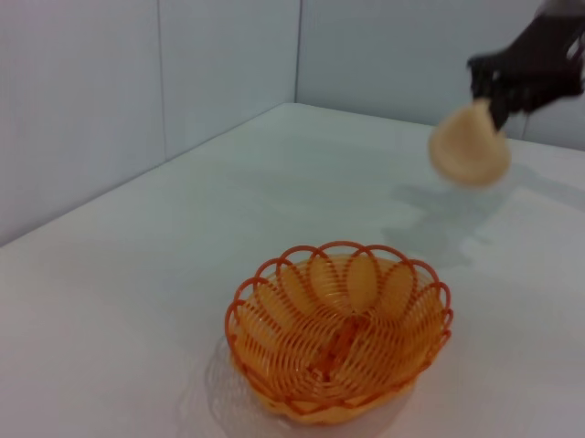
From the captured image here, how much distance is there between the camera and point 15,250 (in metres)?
0.48

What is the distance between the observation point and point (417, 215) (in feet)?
1.99

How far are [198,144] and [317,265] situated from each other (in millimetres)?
375

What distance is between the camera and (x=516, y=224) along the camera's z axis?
0.61 meters

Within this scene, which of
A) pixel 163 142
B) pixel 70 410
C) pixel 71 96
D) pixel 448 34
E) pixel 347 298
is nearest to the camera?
pixel 70 410

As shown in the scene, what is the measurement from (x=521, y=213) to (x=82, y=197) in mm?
475

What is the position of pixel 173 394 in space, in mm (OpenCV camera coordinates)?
(-70, 108, 347)

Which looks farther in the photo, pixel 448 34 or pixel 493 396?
pixel 448 34

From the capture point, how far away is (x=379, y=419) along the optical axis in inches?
13.44

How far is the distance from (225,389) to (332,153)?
467mm

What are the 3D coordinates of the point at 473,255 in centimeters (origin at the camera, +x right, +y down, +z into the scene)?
(17.9, 3.3, 53.6)

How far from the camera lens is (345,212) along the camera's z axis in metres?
0.60

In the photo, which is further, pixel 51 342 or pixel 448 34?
pixel 448 34

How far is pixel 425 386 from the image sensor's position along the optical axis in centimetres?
37.0

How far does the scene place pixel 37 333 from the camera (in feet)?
1.28

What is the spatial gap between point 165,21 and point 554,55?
0.39m

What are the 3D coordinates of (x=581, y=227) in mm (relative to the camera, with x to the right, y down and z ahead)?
(321, 7, 612)

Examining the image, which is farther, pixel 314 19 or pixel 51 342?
pixel 314 19

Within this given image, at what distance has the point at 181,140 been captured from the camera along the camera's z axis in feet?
2.30

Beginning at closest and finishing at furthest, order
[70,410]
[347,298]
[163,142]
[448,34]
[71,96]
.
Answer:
[70,410], [347,298], [71,96], [163,142], [448,34]

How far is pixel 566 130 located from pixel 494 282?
0.47m

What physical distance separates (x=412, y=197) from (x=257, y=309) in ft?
1.08

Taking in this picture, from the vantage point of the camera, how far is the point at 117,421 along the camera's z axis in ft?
1.07
